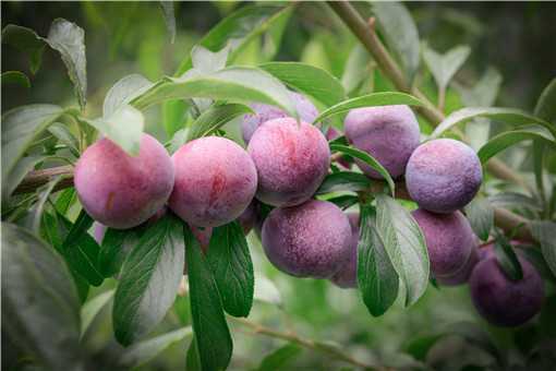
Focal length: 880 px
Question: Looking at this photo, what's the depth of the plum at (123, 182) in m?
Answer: 0.403

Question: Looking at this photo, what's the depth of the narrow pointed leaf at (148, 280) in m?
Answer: 0.428

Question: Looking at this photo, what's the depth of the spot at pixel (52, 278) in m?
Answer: 0.378

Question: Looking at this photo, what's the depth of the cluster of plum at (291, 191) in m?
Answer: 0.441

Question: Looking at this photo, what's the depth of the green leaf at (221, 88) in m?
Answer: 0.404

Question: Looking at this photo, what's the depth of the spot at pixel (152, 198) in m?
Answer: 0.408

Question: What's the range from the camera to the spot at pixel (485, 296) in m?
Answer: 0.555

